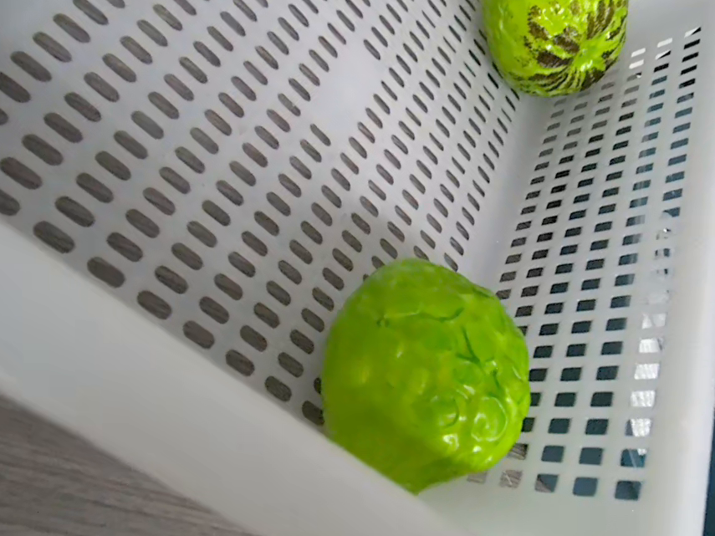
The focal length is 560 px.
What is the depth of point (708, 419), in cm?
18.2
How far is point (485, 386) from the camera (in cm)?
16.7
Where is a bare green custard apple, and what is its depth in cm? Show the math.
Location: (427, 361)
Endpoints: (335, 319), (518, 434)
Apparent size = √((518 − 335)² + (434 − 319)²) = 216 px
Physical size ≈ 6.6 cm
Depth = focal length × physical size ÷ apparent size = 560 × 6.6 ÷ 216 = 17.1 cm
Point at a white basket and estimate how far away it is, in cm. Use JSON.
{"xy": [193, 94], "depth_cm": 20.1}
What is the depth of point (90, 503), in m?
0.159
